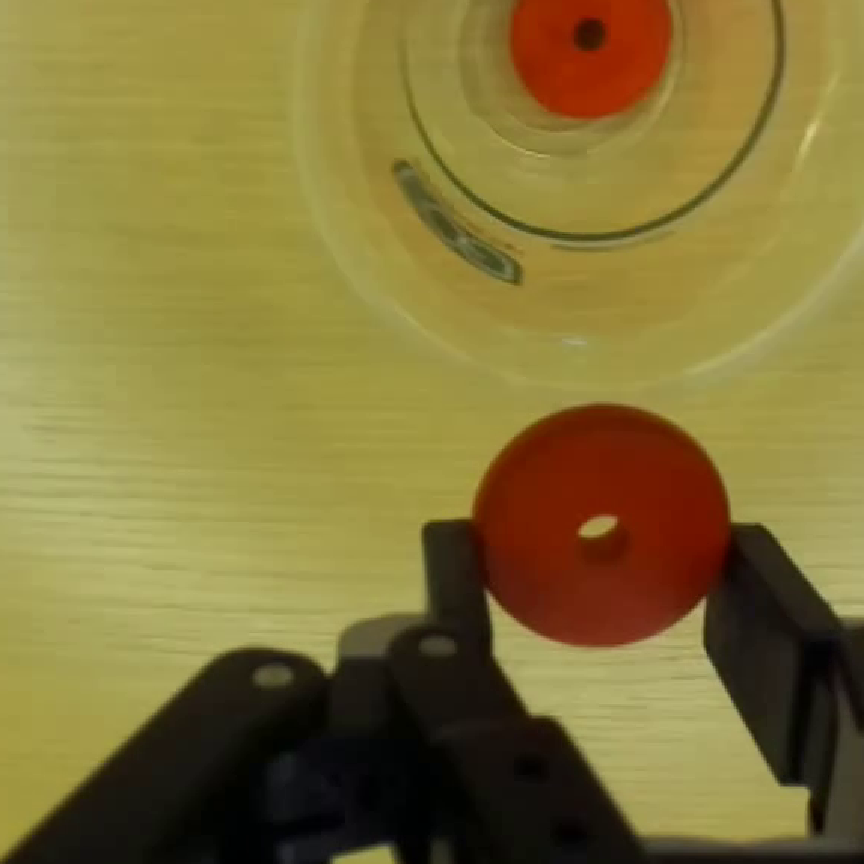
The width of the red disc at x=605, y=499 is 4 cm.
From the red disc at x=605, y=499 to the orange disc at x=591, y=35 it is 14 cm.
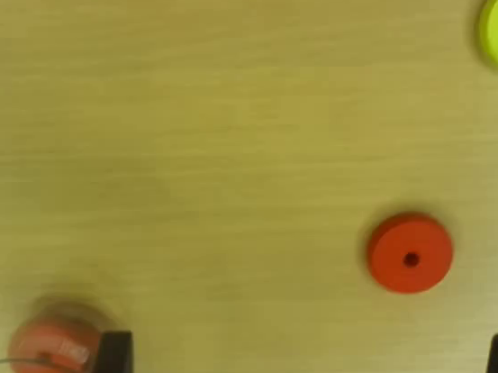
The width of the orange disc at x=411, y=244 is 4 cm.
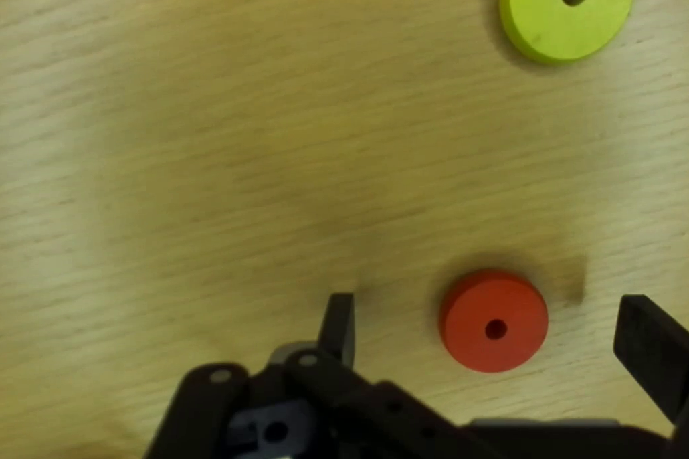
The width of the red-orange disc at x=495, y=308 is 4 cm.
